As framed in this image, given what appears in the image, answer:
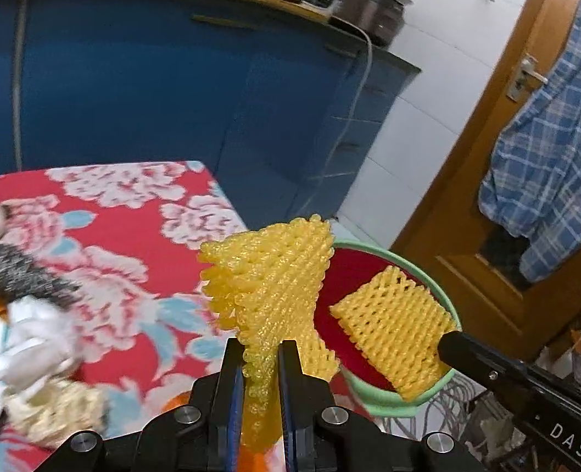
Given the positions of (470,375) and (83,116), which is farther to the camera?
(83,116)

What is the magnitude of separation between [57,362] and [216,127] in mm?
649

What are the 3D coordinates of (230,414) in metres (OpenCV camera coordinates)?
(-0.014, 0.043, 0.072)

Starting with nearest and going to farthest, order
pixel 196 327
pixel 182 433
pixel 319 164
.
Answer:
pixel 182 433, pixel 196 327, pixel 319 164

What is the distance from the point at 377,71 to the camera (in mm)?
995

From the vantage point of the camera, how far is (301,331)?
123 mm

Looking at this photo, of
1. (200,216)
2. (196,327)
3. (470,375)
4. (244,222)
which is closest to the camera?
(470,375)

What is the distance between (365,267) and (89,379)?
399 mm

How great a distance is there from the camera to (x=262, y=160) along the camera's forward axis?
0.908 m

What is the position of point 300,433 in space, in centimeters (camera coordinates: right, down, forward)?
(0.3, 4.4, 6.7)

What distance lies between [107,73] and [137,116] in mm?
111

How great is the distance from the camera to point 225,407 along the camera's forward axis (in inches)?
2.89

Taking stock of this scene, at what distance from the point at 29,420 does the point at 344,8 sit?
4.299 ft

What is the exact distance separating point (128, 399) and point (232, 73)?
0.635 metres

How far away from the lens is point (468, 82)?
1.012 m

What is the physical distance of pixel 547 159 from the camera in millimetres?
843

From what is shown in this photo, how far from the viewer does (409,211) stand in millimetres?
1322

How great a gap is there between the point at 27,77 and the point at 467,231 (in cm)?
129.7

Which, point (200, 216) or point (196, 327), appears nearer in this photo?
point (196, 327)

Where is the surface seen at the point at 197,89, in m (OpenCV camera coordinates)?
(-0.178, -0.293, 0.609)

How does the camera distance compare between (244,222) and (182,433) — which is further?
(244,222)

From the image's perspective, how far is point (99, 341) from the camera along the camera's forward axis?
215 mm

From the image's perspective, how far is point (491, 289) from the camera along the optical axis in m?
1.102
